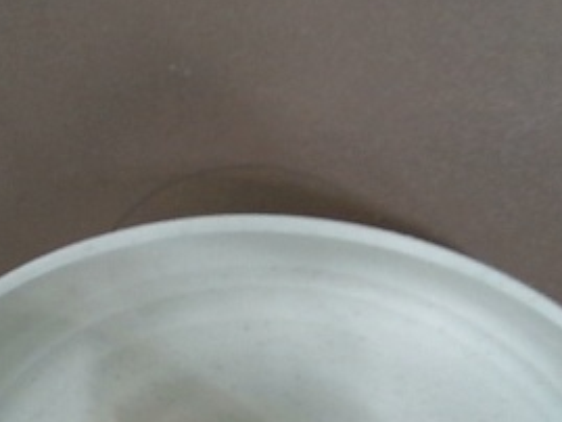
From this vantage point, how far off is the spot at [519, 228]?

About 6.4 in from the camera.

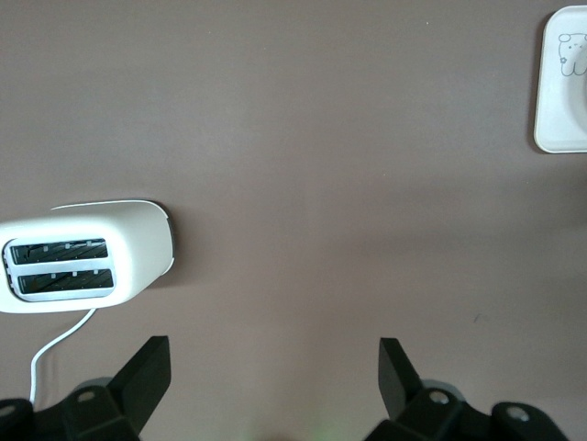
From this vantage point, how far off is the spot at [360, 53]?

About 21.9 in from the camera.

